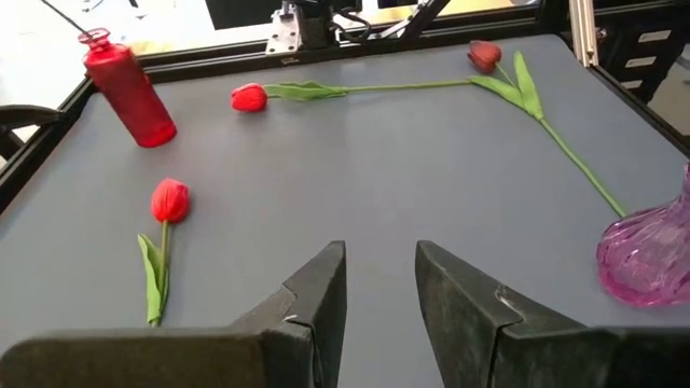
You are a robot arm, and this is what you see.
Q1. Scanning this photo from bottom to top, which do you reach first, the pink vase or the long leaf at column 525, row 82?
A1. the pink vase

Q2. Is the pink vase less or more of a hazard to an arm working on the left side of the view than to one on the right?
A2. less

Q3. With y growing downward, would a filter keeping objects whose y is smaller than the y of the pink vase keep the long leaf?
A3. yes

